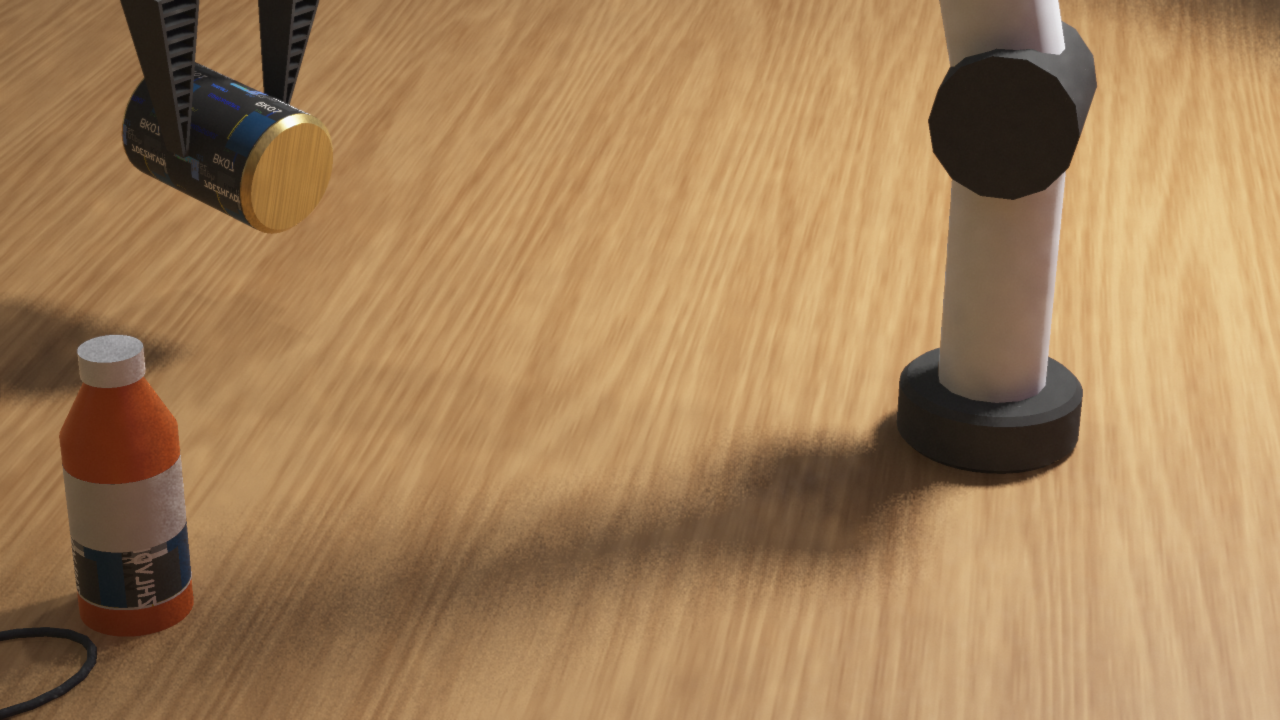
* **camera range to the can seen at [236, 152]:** 4 feet.
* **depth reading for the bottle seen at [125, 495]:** 3 feet.
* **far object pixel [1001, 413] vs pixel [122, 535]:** Pixel [1001, 413].
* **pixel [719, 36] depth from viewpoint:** 6 feet.
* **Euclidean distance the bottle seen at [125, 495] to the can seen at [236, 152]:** 1 foot.
